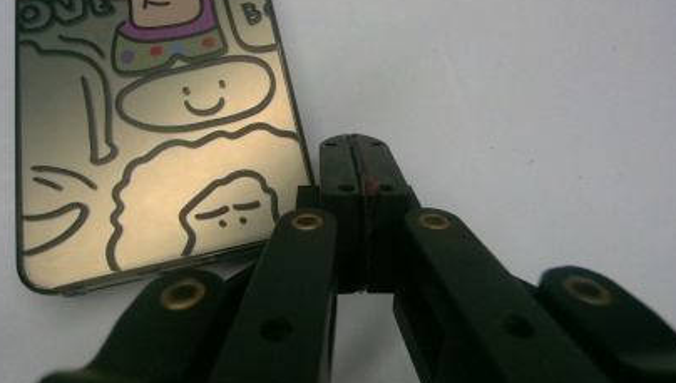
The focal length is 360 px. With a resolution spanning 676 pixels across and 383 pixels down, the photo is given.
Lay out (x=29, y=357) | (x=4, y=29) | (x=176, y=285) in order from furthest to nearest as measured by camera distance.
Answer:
(x=4, y=29) → (x=29, y=357) → (x=176, y=285)

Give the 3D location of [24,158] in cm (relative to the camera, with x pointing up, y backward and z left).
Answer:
(0.9, -9.8, 8.7)

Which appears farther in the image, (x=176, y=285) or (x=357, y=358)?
(x=357, y=358)

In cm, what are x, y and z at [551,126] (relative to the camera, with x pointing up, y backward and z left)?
(2.3, -12.6, -7.4)

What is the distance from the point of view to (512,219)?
0.377ft

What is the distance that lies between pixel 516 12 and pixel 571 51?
25 mm

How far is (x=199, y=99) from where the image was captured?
0.106 meters

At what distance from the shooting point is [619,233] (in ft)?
0.382

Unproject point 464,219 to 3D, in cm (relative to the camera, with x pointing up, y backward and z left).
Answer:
(-0.9, -11.4, -3.9)

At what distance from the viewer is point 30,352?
94 millimetres

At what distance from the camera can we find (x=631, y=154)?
0.125 metres

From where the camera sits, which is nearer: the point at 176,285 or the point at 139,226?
the point at 176,285

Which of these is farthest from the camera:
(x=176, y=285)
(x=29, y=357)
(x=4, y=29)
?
(x=4, y=29)

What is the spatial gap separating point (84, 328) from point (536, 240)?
133mm

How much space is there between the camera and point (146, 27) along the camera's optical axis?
0.112 metres

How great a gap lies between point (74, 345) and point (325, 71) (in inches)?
4.36

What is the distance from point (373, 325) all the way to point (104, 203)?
8.1 cm

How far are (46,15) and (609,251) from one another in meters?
0.191

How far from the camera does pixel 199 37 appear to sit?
0.112 m

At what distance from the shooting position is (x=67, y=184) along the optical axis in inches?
3.81

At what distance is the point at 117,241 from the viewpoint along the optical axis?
9.4 centimetres

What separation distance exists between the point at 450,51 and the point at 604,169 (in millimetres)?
66

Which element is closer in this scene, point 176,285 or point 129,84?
point 176,285
